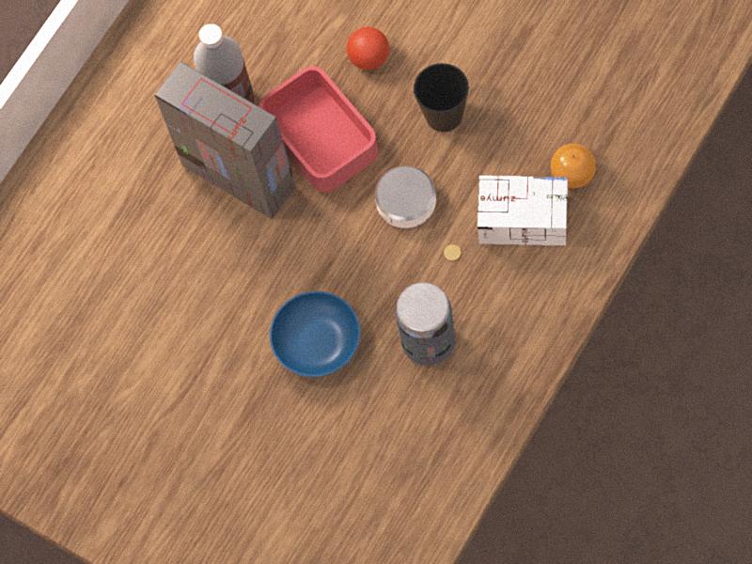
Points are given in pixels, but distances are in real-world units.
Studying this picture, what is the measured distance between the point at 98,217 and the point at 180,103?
283 millimetres

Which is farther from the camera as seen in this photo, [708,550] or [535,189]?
[708,550]

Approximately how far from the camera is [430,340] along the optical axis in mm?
2792

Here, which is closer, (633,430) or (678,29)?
(678,29)

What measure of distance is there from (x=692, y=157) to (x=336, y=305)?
54.9 cm

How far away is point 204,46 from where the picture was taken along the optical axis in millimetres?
2882

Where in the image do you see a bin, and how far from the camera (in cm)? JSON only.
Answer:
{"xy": [321, 129], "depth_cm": 303.2}

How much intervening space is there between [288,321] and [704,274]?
990 mm

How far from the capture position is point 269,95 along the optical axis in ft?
9.862

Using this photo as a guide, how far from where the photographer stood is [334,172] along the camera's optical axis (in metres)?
2.953

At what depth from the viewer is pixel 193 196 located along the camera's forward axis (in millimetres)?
3012

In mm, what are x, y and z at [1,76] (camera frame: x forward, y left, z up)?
(3875, 693, 380)

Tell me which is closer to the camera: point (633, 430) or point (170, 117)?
point (170, 117)

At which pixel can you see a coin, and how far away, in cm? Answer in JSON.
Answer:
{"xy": [452, 252], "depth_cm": 294.5}

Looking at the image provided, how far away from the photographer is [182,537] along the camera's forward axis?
9.270 feet

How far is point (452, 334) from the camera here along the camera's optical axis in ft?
9.324

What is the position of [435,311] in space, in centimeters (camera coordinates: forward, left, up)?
(277.1, -7.9, -3.9)

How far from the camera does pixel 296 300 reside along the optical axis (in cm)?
290.9

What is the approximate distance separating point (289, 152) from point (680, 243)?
926 mm
